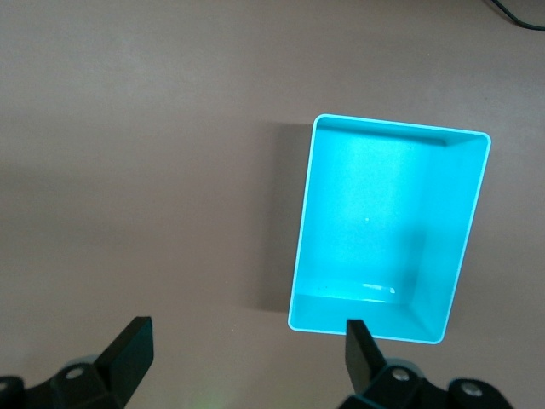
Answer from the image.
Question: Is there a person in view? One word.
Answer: No

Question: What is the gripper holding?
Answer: The gripper isn't holding anything.

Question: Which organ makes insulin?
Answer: The pancreas

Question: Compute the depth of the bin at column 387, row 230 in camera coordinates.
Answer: That's 56.9cm.

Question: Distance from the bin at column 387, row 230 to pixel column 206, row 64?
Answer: I'd say 40.6cm.

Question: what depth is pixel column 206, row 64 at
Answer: Depth: 51.9cm.

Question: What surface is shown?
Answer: A plain grey-brown surface

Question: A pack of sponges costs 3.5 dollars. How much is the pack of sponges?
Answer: The pack of sponges costs 3.5 dollars.

